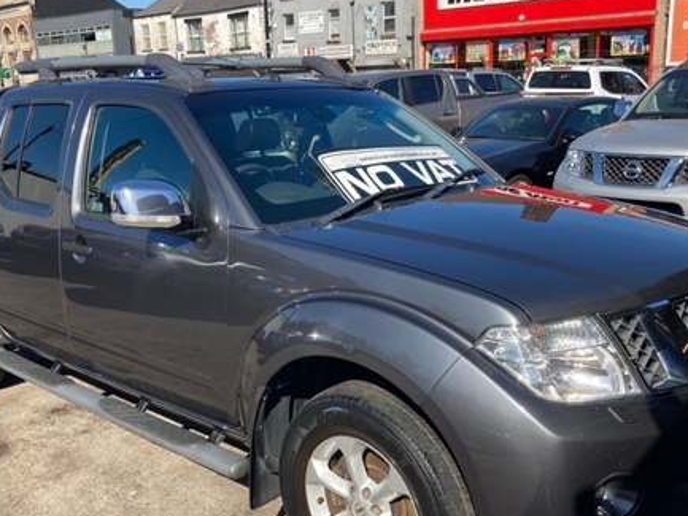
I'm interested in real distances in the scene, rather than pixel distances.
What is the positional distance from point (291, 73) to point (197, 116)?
1316mm

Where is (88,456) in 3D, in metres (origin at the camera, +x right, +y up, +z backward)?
(-1.35, -1.05, -4.20)

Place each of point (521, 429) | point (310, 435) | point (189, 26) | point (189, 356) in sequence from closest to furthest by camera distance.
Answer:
point (521, 429) < point (310, 435) < point (189, 356) < point (189, 26)

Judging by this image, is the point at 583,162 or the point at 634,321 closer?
the point at 634,321

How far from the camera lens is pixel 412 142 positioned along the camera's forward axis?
3.95 meters

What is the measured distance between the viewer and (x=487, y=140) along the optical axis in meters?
9.81

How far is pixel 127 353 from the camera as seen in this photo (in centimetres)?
362

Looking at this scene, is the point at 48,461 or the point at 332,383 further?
the point at 48,461

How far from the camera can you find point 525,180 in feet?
30.3

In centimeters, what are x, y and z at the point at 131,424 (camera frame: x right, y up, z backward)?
(-94, -74, -353)

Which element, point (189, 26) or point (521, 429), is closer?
point (521, 429)

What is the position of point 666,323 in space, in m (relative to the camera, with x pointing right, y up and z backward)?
(1.01, -0.20, -2.53)

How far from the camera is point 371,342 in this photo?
2.55 m

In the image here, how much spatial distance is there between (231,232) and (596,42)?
29036mm

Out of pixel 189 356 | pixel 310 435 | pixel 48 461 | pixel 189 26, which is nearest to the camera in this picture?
pixel 310 435

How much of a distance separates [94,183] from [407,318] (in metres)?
1.93

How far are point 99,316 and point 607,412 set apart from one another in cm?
234

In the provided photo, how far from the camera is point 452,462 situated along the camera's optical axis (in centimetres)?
244

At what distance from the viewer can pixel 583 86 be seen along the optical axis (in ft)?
58.7

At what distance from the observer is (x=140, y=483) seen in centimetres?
387

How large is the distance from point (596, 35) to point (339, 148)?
92.8 feet

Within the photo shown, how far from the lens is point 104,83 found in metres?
3.89

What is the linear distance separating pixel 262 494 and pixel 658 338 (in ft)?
5.10
